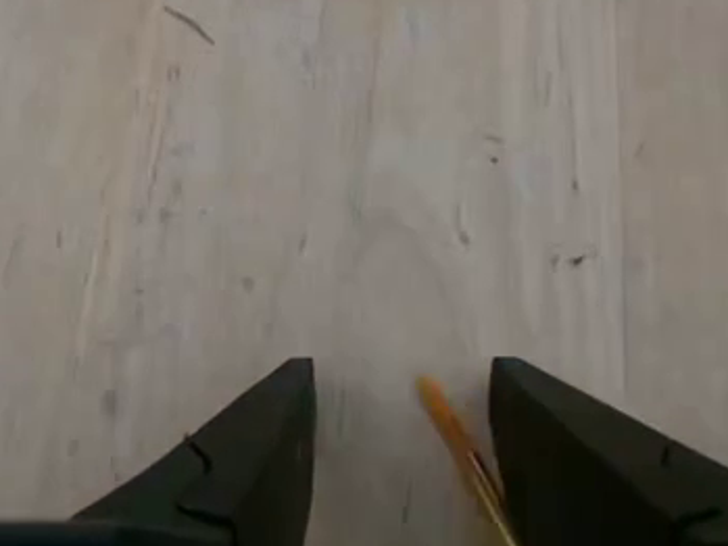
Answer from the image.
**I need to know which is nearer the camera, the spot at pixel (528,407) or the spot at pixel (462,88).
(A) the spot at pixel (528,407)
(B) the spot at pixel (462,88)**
(A)

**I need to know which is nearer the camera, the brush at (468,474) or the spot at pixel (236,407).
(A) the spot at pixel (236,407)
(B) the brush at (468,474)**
(A)

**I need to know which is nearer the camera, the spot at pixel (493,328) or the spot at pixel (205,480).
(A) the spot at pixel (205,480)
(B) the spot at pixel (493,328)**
(A)

